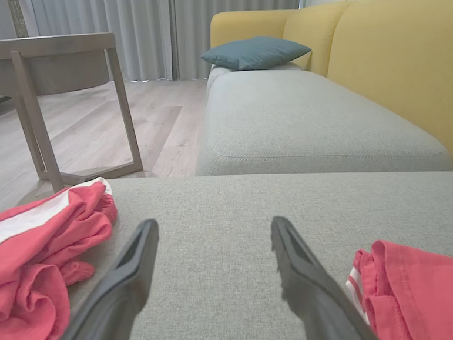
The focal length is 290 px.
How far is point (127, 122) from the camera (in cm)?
121.1
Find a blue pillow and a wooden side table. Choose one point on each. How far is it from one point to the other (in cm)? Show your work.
Blue pillow: at (255, 52), depth ~ 156.1 cm
Wooden side table: at (43, 65), depth ~ 81.3 cm
Gap in the image plane ~ 83.7 cm
Depth gap = 156.1 - 81.3 = 74.8 cm
Total distance = sqrt(gap in the image plane**2 + depth gap**2) = sqrt(83.7**2 + 74.8**2) = 112.3 cm
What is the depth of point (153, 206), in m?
0.373
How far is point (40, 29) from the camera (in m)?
3.322
